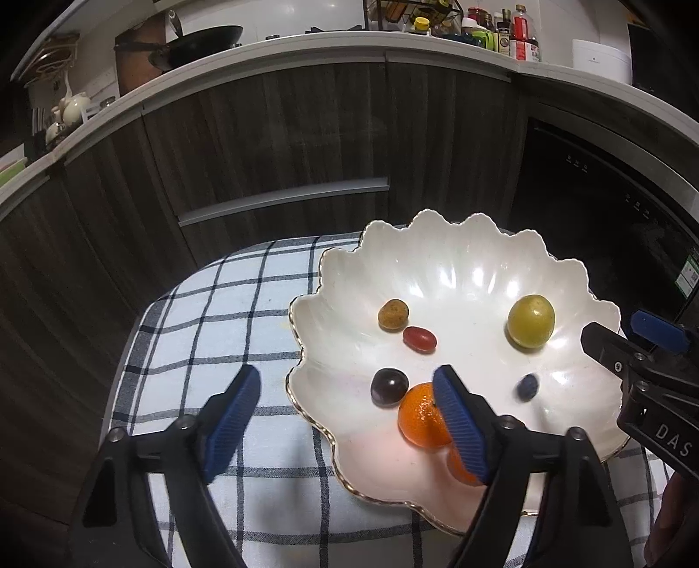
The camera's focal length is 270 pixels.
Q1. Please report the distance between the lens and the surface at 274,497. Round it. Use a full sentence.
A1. The surface at 274,497 appears at a camera distance of 15 centimeters.

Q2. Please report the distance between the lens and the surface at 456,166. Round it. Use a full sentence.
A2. The surface at 456,166 appears at a camera distance of 63 centimeters.

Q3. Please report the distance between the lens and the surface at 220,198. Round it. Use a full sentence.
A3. The surface at 220,198 appears at a camera distance of 61 centimeters.

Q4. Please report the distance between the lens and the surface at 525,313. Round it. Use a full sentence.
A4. The surface at 525,313 appears at a camera distance of 19 centimeters.

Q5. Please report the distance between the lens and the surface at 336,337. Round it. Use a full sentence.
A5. The surface at 336,337 appears at a camera distance of 21 centimeters.

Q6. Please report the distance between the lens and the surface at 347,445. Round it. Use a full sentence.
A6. The surface at 347,445 appears at a camera distance of 14 centimeters.

